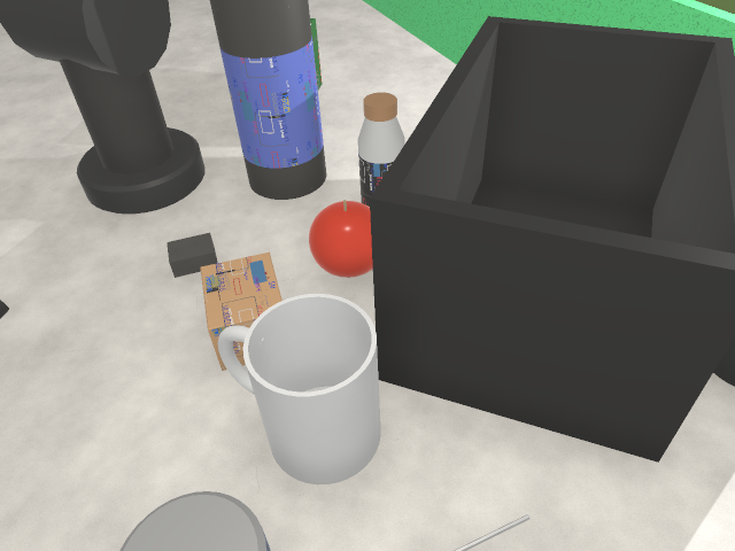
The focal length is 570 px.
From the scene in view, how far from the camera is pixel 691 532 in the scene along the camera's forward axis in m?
0.348

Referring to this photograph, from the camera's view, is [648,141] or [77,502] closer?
[77,502]

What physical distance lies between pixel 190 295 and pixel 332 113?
355 millimetres

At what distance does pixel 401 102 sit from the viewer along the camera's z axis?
77.2 cm

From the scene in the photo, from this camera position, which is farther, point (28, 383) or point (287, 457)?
point (28, 383)

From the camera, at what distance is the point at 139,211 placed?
606mm

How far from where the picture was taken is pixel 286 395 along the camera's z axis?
12.31 inches

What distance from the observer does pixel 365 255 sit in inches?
19.20

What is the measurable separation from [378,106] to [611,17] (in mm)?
448

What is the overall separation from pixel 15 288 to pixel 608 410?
20.28 inches

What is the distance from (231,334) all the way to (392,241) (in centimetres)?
12.1

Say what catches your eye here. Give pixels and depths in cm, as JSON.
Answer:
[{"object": "mug", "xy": [312, 361], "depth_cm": 41.0}, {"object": "block", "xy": [191, 254], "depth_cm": 52.9}]

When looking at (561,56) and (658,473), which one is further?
(561,56)

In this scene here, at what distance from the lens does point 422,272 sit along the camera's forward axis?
34.7cm

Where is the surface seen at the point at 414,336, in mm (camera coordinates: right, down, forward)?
(32, 42, 390)

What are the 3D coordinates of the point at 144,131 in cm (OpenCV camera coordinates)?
(-22.8, -14.7, 58.4)

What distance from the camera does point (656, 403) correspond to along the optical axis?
34.6 centimetres

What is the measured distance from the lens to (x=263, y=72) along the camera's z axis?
522 millimetres
